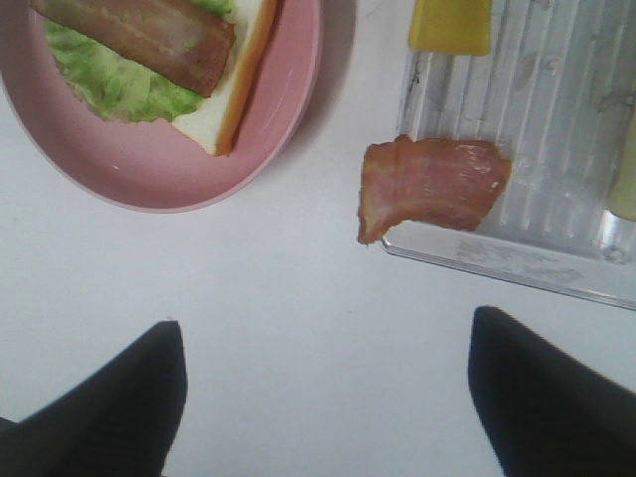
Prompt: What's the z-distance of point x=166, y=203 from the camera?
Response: 29.6cm

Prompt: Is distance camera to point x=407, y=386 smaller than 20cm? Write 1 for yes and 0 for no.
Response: 0

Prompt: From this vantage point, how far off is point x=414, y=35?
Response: 20.3cm

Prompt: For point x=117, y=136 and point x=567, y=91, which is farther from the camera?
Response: point x=117, y=136

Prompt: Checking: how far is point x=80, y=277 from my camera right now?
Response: 35.7cm

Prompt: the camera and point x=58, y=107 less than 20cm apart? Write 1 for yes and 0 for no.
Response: 0

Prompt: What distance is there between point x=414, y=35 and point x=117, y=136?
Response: 20.4cm

